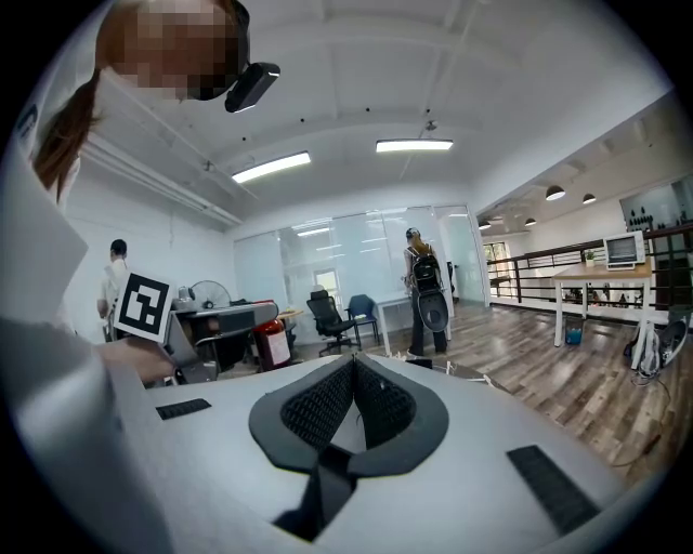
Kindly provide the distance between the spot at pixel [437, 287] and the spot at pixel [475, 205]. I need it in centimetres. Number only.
277.1
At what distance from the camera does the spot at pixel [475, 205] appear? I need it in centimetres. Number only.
299.7
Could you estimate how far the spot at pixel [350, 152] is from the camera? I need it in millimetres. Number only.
2784
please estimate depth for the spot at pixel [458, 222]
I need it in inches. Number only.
127.2
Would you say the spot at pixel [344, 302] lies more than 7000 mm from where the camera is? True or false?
False.
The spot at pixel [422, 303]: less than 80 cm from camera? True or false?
False.
